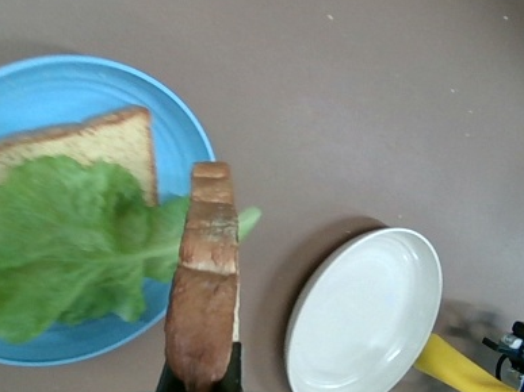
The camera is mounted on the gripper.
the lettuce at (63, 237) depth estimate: 30 cm
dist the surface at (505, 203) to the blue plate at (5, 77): 57 cm
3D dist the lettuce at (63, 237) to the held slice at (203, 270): 19 cm
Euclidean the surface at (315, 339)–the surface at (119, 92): 31 cm
